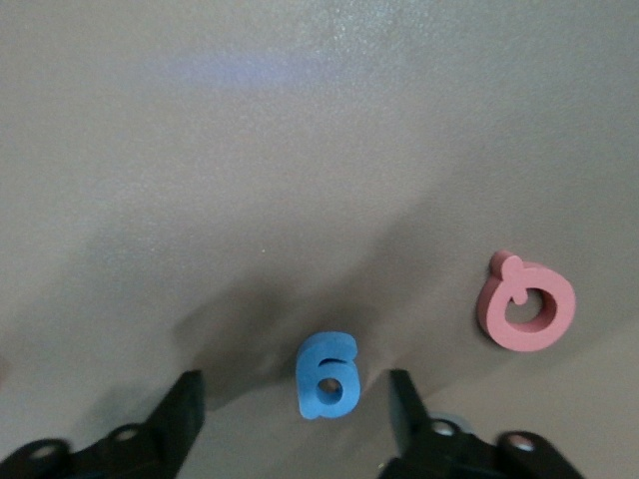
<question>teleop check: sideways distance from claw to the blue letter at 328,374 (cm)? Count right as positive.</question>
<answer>1.3</answer>
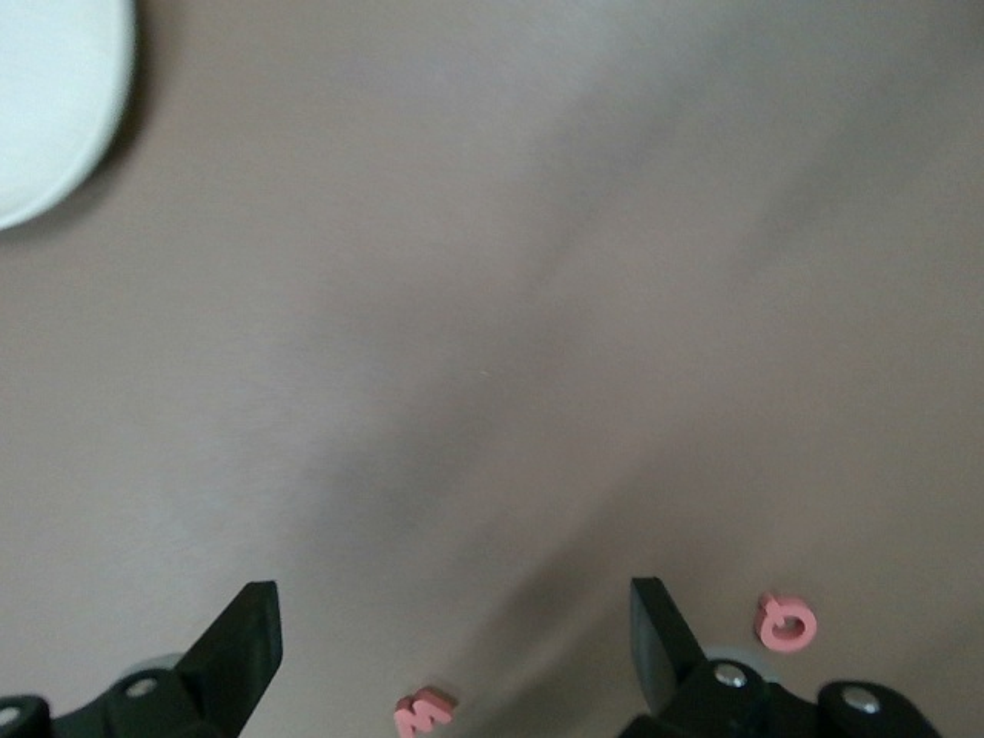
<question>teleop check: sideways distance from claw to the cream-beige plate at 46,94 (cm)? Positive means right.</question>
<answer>-18.4</answer>
